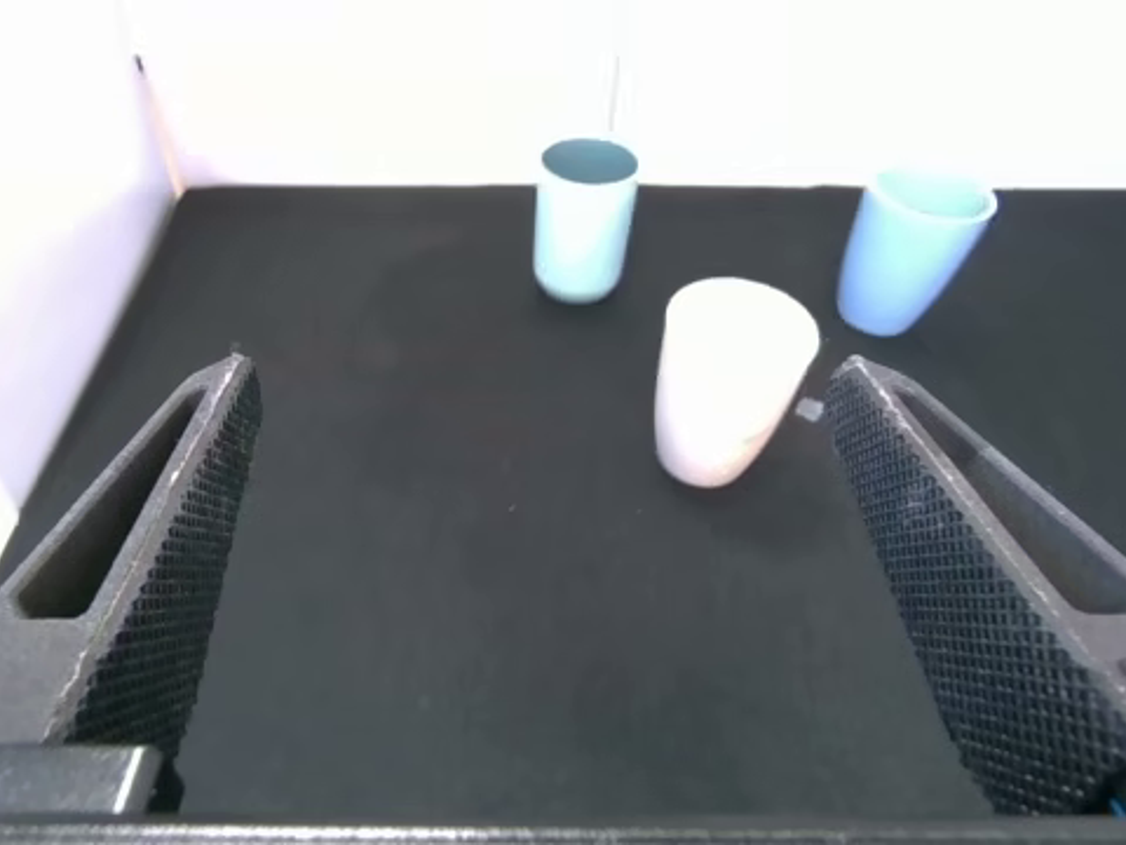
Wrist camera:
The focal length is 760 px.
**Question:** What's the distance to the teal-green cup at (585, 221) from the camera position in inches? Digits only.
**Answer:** 20.2

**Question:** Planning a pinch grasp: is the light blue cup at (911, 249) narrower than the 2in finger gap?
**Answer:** no

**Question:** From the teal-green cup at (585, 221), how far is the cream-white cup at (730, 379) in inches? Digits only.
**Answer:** 7.4

